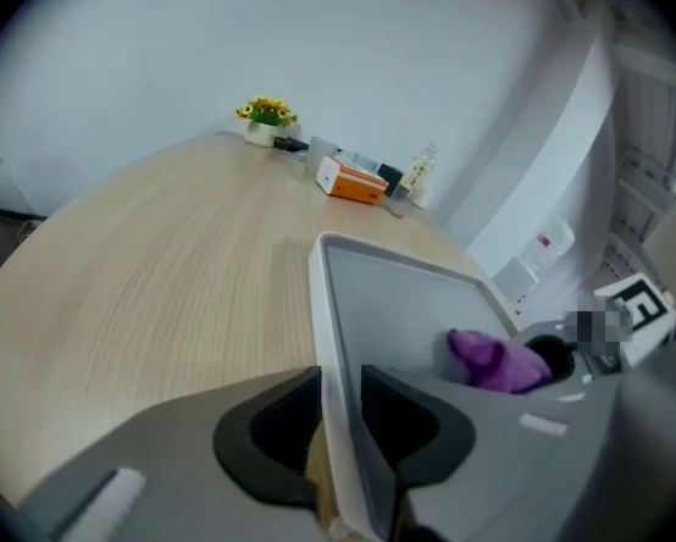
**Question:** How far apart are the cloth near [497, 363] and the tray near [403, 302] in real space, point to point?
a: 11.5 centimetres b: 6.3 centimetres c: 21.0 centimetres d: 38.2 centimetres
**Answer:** a

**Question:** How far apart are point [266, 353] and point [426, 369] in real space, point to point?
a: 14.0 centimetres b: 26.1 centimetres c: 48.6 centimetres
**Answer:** a

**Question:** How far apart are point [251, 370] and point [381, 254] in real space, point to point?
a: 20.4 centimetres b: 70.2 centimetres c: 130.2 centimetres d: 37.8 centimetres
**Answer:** a

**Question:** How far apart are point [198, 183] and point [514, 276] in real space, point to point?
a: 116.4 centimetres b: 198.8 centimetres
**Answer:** b

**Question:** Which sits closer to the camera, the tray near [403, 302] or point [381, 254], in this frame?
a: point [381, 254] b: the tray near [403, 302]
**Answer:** b

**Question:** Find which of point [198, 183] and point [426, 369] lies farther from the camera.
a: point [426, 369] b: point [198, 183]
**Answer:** b

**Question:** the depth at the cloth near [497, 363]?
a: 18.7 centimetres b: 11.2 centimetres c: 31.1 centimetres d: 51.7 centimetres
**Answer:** b

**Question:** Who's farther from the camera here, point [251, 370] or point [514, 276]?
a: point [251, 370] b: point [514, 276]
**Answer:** b

